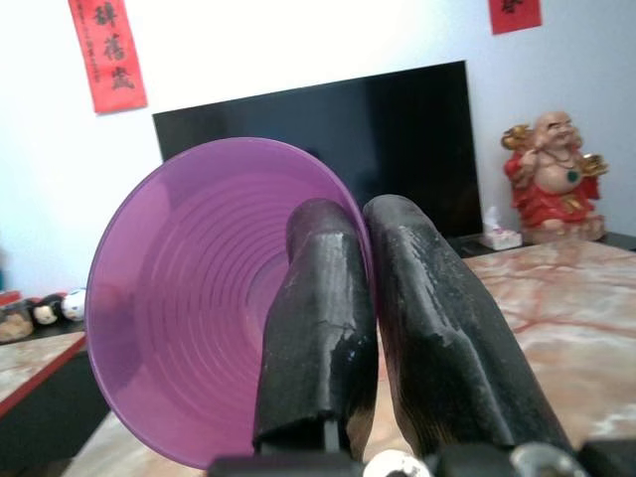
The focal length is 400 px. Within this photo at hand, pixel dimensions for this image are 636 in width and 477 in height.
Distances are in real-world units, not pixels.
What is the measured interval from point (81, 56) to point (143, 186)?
1.721 meters

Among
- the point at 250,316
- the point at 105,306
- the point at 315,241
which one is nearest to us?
the point at 315,241

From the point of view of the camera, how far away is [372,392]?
68mm

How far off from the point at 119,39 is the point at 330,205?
1.721 m

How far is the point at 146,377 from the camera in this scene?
106 millimetres

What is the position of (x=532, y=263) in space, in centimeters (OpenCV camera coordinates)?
(44.0, 5.8, 79.4)

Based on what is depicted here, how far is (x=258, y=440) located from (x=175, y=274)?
0.078m

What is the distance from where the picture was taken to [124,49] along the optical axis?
1.480 meters

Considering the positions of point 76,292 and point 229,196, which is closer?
point 229,196

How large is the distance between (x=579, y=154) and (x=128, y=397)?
1.675 metres

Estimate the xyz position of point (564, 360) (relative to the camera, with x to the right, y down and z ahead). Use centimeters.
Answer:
(28.7, 14.3, 45.0)

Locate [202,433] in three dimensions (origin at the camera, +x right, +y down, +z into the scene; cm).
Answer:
(-2.8, 4.9, 9.9)

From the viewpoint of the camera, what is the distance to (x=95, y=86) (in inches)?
58.93

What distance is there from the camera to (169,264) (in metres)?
0.124

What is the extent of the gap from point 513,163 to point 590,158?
9.80 inches

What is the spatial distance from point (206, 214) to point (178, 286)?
0.082ft

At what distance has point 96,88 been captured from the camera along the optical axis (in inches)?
58.96

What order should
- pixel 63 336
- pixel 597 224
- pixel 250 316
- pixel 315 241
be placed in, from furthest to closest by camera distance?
pixel 597 224, pixel 63 336, pixel 250 316, pixel 315 241

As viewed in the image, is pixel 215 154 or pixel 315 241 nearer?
pixel 315 241

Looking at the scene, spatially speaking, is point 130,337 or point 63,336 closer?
point 130,337

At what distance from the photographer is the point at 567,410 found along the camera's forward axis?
369 millimetres

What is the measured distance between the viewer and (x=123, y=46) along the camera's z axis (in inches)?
58.19

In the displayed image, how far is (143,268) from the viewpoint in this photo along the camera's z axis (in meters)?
0.116
